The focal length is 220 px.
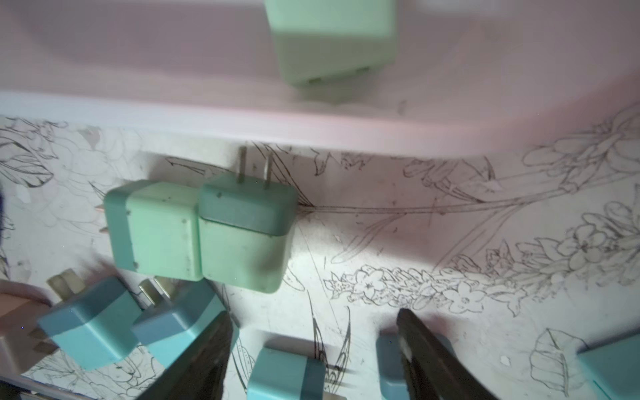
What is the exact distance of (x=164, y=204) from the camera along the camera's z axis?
0.334 feet

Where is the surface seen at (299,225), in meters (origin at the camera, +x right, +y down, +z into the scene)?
(-0.009, 0.015, 0.124)

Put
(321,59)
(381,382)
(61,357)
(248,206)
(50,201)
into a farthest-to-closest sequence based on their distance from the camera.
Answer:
(61,357) > (50,201) > (381,382) > (248,206) > (321,59)

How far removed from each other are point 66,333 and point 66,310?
16 millimetres

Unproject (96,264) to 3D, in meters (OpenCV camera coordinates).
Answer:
(-0.149, 0.043, 0.153)

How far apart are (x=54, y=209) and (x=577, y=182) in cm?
28.8

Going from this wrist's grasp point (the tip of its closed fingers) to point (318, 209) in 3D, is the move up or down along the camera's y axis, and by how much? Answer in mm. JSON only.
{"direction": "up", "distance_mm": 44}

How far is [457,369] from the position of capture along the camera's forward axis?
0.215 ft

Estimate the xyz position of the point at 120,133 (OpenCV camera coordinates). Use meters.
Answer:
(-0.106, -0.032, 0.122)

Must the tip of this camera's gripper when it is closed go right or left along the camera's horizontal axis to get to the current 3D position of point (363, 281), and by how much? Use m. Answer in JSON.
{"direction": "right", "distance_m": 0.027}

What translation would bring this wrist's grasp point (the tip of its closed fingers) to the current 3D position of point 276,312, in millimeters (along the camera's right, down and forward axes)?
(-26, 19, 49)

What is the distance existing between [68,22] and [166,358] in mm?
171

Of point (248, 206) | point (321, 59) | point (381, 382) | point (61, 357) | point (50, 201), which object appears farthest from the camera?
point (61, 357)

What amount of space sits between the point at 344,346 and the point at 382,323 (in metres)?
0.03

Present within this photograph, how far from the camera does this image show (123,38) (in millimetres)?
107

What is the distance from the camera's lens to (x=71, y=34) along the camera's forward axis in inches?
4.31

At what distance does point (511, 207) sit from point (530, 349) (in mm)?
85

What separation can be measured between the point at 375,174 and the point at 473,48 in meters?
0.06

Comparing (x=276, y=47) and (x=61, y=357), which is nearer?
(x=276, y=47)

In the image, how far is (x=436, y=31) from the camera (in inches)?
3.56

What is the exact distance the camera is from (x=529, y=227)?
0.355 feet

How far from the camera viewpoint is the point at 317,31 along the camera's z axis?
0.237ft

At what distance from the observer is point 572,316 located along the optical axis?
0.390 ft

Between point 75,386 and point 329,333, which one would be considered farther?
point 75,386

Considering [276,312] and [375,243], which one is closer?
[375,243]

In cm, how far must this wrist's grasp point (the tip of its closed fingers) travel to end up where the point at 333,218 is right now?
4.8

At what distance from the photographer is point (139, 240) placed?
107 mm
